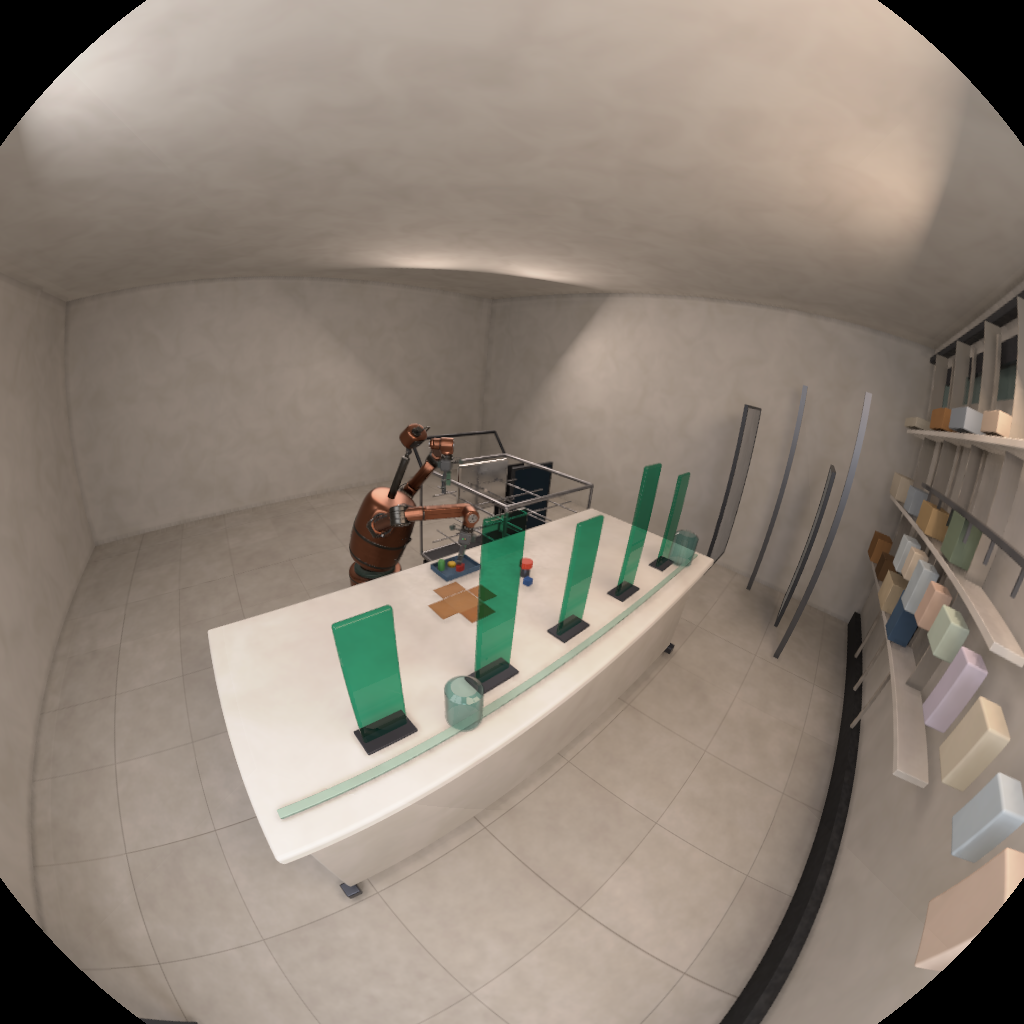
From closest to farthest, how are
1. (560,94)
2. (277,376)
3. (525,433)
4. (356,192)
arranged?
(560,94) → (356,192) → (277,376) → (525,433)

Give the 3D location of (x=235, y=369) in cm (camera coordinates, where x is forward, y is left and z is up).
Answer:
(352.7, 336.0, 173.2)

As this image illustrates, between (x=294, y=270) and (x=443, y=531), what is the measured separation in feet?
11.957

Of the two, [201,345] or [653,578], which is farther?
[201,345]

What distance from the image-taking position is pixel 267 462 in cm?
424.0

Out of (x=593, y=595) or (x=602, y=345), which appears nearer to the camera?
(x=593, y=595)

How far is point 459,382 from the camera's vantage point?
596.3 centimetres

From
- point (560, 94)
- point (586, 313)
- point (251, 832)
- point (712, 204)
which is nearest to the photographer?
point (560, 94)

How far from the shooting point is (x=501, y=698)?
1.172m

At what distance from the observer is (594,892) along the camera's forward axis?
3.339 feet

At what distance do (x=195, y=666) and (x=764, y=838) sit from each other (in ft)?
11.872

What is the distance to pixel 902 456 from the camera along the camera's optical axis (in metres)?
2.230

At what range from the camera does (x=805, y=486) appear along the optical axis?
3.101 m

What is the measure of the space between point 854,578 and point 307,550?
18.817ft

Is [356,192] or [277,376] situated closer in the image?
[356,192]

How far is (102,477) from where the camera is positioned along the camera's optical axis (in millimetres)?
2595

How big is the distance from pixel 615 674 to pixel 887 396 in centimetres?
365.3

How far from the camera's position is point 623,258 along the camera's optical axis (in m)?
2.758

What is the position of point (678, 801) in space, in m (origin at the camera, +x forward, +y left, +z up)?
(1.447, -0.873, -1.518)

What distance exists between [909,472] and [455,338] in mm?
6303

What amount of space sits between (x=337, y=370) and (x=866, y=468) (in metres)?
6.331

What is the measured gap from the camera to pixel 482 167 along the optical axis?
4.658 feet

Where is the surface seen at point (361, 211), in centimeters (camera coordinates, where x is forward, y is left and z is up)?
(194.4, 106.6, 212.9)
